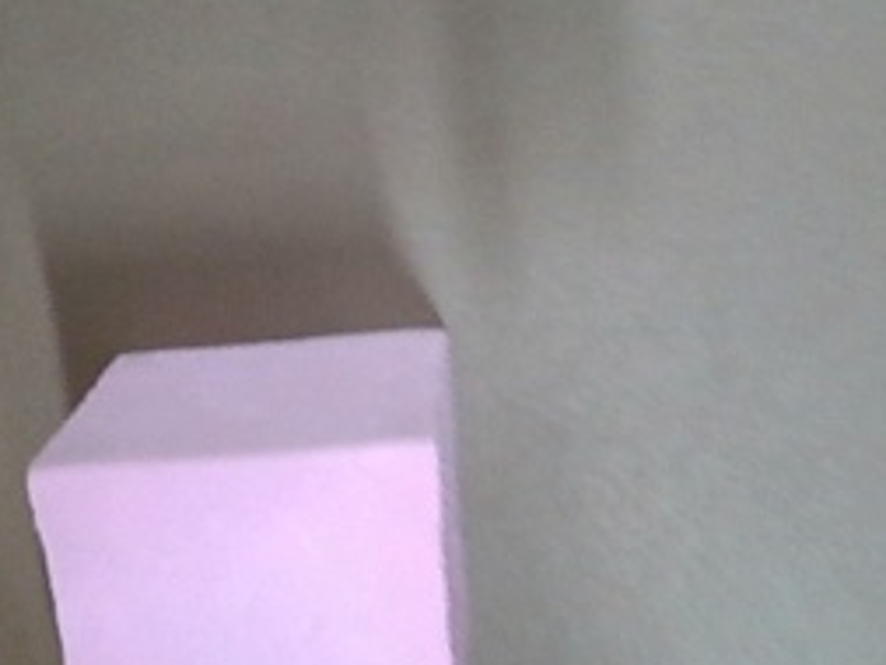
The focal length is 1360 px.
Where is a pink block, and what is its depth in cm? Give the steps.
Location: (243, 505)
Edge pixels: (53, 585), (458, 559)
Span in pixels = sqrt((458 - 53)**2 + (585 - 559)**2) = 406 px
Actual span ~ 5.8 cm
Distance = focal length * actual span / span in pixels = 1360 * 5.8 / 406 = 19.4 cm
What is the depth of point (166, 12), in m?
0.241
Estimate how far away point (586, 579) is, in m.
0.269
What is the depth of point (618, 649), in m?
0.273
